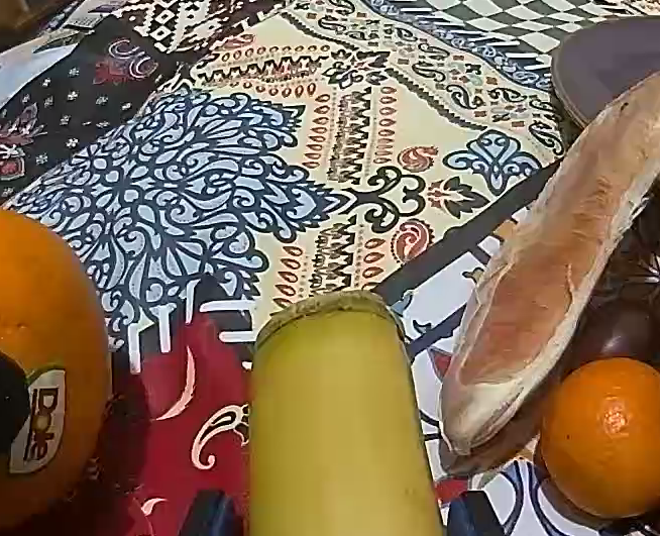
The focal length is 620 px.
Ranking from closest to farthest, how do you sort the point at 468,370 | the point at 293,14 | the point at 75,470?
1. the point at 75,470
2. the point at 468,370
3. the point at 293,14

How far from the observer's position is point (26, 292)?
10.1 cm

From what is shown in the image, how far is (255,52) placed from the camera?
0.248m

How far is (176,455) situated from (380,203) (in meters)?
0.095

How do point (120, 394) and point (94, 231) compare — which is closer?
point (120, 394)

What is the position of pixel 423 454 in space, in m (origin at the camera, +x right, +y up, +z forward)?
(0.017, -0.034, 0.111)

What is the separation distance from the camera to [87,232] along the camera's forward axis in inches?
7.43

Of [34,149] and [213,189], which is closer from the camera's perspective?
[213,189]

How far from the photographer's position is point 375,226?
0.590 ft

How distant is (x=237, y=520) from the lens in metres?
0.114

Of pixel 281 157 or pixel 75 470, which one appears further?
pixel 281 157

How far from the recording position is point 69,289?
109mm

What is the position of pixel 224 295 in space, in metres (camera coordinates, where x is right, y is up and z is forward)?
(-0.028, -0.007, 0.164)

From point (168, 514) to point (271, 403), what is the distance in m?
0.035

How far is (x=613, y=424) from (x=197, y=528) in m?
0.080

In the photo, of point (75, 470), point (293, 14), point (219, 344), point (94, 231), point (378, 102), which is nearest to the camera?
point (75, 470)

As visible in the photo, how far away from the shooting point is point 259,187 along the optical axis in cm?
19.5

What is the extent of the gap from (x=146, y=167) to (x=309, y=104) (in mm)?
65

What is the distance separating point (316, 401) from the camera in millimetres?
112

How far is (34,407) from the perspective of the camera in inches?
3.81

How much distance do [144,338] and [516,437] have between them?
96 millimetres

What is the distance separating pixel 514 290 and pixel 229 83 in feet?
0.493

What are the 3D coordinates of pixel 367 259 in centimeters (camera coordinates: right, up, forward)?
(1.0, 0.2, 17.2)
